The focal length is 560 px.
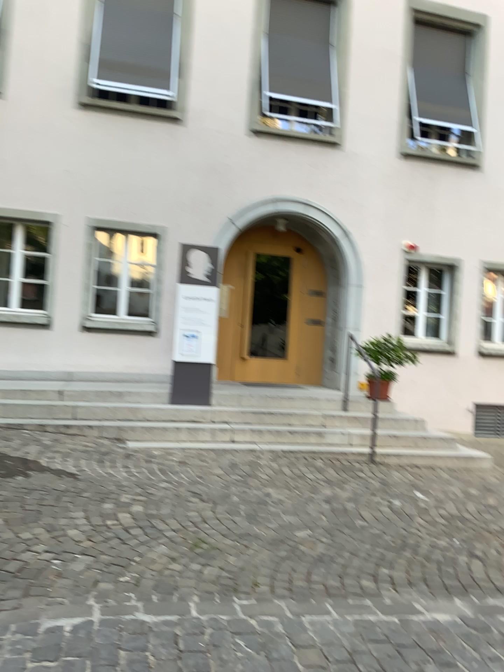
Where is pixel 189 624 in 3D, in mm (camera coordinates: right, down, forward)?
(-283, 1352, 2553)

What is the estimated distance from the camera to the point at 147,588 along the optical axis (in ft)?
9.56

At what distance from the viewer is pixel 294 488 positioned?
15.8ft

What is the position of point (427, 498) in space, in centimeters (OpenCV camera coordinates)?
(152, 146, 480)

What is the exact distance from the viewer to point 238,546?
3.56 m

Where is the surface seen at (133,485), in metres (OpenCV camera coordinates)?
(-0.95, 1.28, 4.54)

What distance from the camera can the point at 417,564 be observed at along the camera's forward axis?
350 cm

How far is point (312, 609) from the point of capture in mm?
2811

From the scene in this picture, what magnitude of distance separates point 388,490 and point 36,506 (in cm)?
289

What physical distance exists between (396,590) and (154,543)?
1.46 metres

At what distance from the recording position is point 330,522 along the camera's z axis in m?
4.10

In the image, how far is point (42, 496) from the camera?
4059mm

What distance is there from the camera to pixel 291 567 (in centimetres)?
331

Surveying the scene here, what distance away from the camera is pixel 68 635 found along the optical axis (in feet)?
7.83
